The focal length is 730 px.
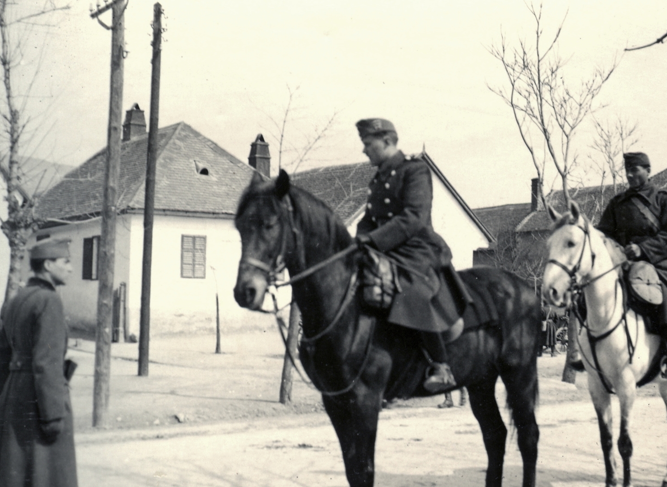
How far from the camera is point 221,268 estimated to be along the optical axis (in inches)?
882

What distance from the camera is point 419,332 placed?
16.2 ft

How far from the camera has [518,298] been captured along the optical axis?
19.5 ft

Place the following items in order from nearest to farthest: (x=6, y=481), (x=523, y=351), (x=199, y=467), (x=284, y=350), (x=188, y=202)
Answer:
1. (x=6, y=481)
2. (x=523, y=351)
3. (x=199, y=467)
4. (x=284, y=350)
5. (x=188, y=202)

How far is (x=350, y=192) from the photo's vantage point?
14.5m

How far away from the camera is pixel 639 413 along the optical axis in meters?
11.2

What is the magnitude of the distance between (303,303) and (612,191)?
16795mm

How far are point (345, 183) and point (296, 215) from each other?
40.6ft

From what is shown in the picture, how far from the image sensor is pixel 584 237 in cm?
616

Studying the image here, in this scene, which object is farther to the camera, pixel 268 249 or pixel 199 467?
pixel 199 467

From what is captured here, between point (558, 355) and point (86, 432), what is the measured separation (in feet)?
51.4

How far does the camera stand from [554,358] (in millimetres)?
20524

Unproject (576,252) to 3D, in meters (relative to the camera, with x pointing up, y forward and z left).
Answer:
(-0.08, 6.09, -2.03)

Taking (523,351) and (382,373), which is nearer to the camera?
(382,373)

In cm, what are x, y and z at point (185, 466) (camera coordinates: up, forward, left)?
(-226, 740, 149)

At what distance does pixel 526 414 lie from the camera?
5.89 metres

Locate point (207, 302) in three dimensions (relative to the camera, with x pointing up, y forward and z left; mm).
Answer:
(-1724, 21435, 3675)

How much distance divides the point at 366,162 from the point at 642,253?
1188cm

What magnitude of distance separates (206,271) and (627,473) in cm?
1716

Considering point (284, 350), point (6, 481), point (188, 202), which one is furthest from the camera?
point (188, 202)

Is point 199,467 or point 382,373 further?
point 199,467

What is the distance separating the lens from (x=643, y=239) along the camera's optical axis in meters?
6.83

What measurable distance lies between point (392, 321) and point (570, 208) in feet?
7.38
